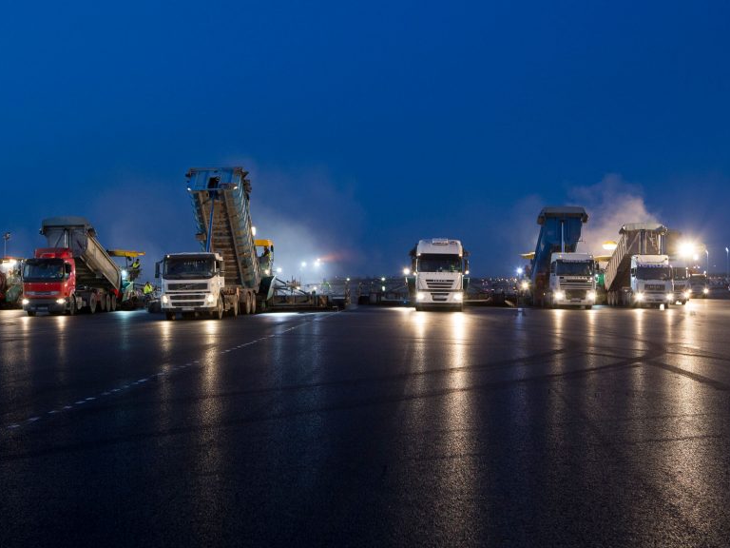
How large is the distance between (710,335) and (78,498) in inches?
714

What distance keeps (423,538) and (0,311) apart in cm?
4080

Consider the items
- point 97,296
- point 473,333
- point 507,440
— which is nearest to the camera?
point 507,440

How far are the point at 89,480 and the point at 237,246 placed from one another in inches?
995

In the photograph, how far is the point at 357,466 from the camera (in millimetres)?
5730

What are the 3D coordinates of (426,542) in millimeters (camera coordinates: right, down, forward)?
(330, 1448, 4085)

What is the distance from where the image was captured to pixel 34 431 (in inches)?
281

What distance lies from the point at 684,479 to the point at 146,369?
8.85 m

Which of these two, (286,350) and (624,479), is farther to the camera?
(286,350)

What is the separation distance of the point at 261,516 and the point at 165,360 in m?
9.47

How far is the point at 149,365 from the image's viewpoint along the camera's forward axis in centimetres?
1262

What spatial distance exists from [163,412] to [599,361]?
8069 mm

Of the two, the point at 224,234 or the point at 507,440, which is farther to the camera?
the point at 224,234

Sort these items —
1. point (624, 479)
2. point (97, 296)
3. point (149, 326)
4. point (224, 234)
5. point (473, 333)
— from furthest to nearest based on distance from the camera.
point (97, 296), point (224, 234), point (149, 326), point (473, 333), point (624, 479)

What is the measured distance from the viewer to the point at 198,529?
169 inches

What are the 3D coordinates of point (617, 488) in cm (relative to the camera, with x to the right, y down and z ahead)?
(170, 145, 513)

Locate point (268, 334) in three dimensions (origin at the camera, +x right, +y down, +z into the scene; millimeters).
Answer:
(-2571, 1609, 20150)

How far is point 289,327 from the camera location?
2328 centimetres

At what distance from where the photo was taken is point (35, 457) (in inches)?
239

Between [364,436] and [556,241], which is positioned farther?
[556,241]

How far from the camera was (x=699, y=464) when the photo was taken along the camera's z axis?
578 cm

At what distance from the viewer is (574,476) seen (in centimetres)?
546

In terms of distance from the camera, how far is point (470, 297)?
4318 centimetres
